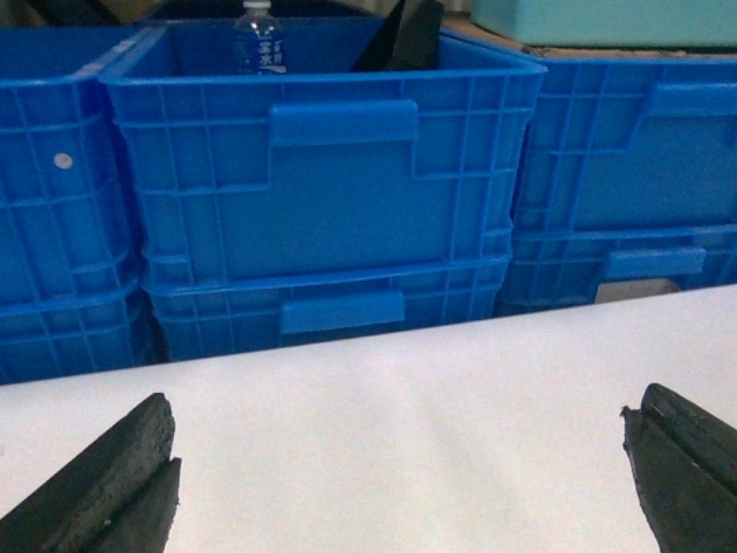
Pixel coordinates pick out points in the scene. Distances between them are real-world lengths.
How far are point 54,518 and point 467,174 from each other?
396 mm

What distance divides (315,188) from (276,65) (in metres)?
0.329

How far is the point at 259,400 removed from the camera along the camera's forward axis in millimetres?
392

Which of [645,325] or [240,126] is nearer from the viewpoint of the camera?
[240,126]

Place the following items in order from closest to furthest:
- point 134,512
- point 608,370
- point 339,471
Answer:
1. point 134,512
2. point 339,471
3. point 608,370

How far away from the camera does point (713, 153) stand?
51.8cm

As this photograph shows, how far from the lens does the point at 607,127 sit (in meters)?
0.485

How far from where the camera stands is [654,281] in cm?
57.3

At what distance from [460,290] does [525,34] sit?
25.6 centimetres

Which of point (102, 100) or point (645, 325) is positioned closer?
point (102, 100)

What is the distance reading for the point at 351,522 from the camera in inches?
12.05

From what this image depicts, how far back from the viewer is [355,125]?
0.377m

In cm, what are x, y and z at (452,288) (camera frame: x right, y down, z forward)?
(7.3, 1.0, 48.5)

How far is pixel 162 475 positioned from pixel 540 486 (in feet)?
0.955

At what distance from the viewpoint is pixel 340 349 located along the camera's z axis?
1.460 feet

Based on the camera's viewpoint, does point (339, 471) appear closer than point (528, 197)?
Yes

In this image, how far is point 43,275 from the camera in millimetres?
389

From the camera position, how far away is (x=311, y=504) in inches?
12.44

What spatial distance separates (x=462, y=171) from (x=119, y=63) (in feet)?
0.878

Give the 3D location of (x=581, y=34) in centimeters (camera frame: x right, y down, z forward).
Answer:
(20.1, -23.0, 53.2)

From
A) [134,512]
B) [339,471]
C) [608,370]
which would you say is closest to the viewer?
[134,512]

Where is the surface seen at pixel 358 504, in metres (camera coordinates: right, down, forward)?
(-0.006, 0.132, 0.317)

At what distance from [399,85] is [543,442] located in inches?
10.22
